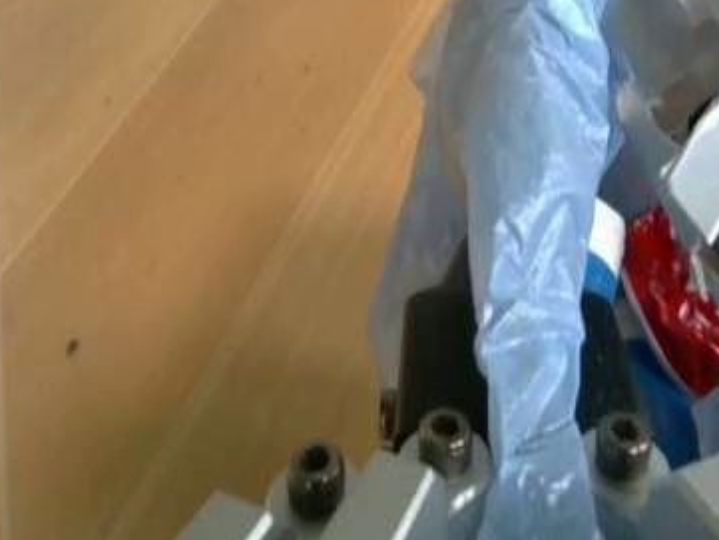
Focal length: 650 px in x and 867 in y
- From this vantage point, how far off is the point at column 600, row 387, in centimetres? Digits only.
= 10.9
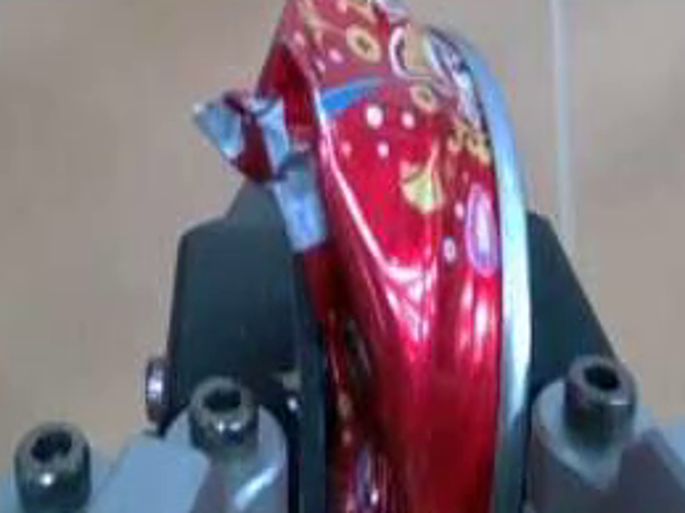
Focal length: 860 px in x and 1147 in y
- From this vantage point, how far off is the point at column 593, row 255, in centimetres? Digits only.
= 45.8
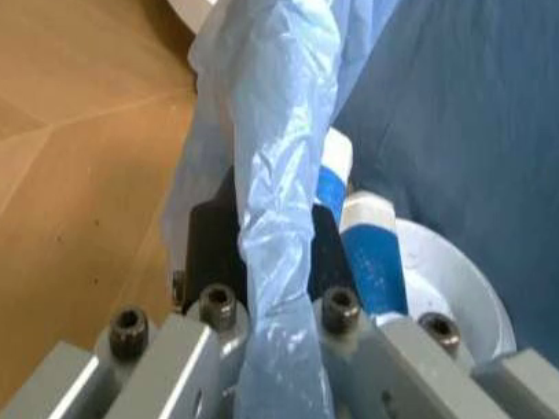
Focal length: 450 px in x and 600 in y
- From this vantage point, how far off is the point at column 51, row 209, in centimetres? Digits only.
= 43.9
